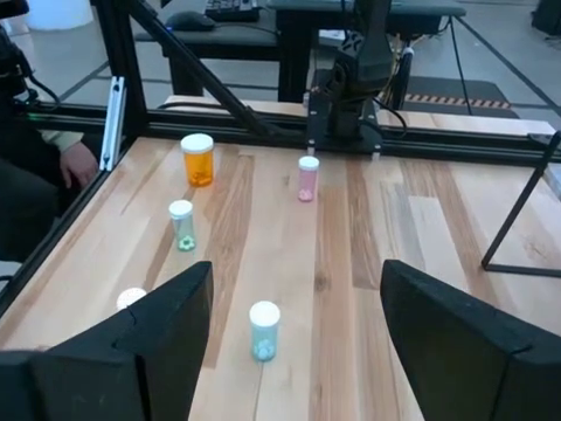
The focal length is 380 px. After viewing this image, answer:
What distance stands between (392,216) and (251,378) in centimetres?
29.5

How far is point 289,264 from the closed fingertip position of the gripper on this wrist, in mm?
346

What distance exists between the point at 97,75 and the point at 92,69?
5.57 inches

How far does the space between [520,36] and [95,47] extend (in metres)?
4.470

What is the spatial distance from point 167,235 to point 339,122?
1.085 feet

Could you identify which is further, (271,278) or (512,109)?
(512,109)

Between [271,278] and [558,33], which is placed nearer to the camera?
[271,278]

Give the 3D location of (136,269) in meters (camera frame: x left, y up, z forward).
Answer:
(0.169, -0.069, 0.434)

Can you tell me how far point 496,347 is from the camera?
62 millimetres

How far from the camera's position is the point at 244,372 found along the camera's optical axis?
1.138ft

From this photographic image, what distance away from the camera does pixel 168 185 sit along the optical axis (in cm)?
56.2

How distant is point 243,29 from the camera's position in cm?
96.3

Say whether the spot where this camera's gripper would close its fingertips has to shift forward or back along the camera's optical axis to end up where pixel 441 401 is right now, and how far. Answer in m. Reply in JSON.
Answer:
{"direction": "back", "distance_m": 0.032}

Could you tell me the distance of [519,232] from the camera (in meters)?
0.516

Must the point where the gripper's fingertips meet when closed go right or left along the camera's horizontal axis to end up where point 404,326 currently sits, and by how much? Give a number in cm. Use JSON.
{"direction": "right", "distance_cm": 2.4}

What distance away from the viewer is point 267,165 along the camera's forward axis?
615mm

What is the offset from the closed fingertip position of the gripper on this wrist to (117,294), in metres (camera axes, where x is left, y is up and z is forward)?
(0.185, -0.073, 0.296)

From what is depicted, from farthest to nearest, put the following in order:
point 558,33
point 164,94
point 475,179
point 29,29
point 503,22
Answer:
1. point 503,22
2. point 558,33
3. point 29,29
4. point 164,94
5. point 475,179

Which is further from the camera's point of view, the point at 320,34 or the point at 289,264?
the point at 320,34

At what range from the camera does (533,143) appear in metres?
0.659

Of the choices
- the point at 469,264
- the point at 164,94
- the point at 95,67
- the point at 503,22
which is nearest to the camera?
the point at 469,264

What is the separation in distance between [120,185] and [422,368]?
0.550 m

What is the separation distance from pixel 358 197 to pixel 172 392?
50.8 centimetres

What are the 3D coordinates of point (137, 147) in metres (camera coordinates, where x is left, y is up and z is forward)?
(0.248, 0.108, 0.641)

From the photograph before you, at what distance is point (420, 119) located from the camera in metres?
0.753

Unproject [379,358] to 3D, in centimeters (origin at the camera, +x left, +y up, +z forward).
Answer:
(-9.4, -14.2, 36.6)

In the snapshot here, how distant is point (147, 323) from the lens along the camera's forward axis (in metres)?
0.067
